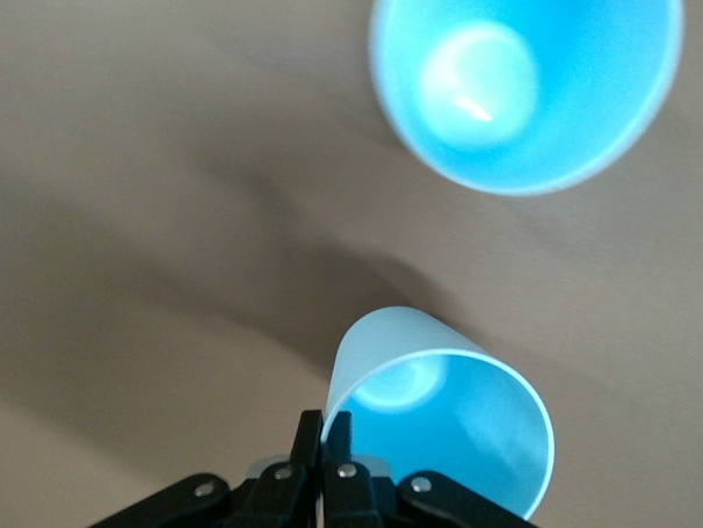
### Which object has the greater depth, the brown desk @ (x=135, y=199) or the surface at (x=500, y=82)?
I'd go with the brown desk @ (x=135, y=199).

### Which object has the greater depth, the pale blue cup @ (x=441, y=413) or the surface at (x=556, y=71)?
I'd go with the pale blue cup @ (x=441, y=413).

### how far is it the brown desk @ (x=135, y=199) to the pale blue cup @ (x=441, y=413)
Use millimeters.
188mm

### From this vantage point, how far off is the surface at (x=249, y=416)? Use millimeters.
Estimated at 251mm.

### Estimate how far from the lens the surface at (x=383, y=399) is. Use millimeters.
About 231mm from the camera.

### depth from camera for the surface at (x=168, y=359)
Use millimeters.
The surface at (x=168, y=359) sits about 249mm away.

### Checking: how far is the surface at (x=239, y=246) from my camera right now? Use millimeters.
Around 230mm.

### depth from camera for the surface at (x=88, y=363)
Use millimeters.
Looks like 256mm.

